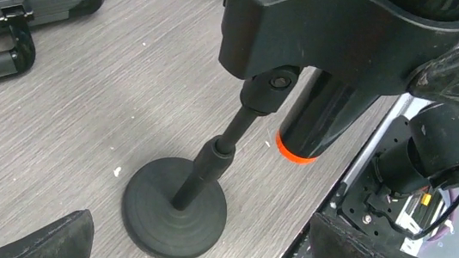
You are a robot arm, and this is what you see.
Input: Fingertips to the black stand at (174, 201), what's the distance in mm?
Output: I estimate 220 mm.
